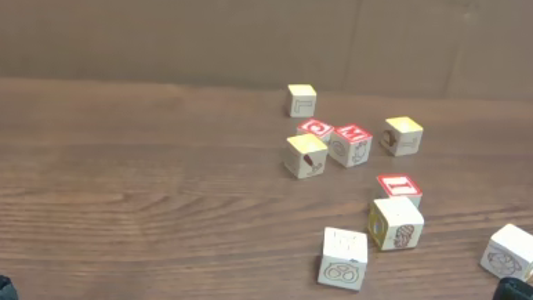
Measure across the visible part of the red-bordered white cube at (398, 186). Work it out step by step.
Real size ≈ 3.8 cm
Edge pixels: (377, 180), (422, 194)
Apparent size = √((422 - 377)² + (194 - 180)²) = 47 px
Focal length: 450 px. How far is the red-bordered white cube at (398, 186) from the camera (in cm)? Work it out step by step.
Depth = focal length × real size / apparent size = 450 × 3.8 / 47 = 36.4 cm
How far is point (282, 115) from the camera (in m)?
0.549
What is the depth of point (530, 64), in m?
0.617
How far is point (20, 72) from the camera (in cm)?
62.8
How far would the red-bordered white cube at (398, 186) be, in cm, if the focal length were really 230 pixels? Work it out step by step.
Depth = focal length × real size / apparent size = 230 × 3.8 / 47 = 18.6 cm
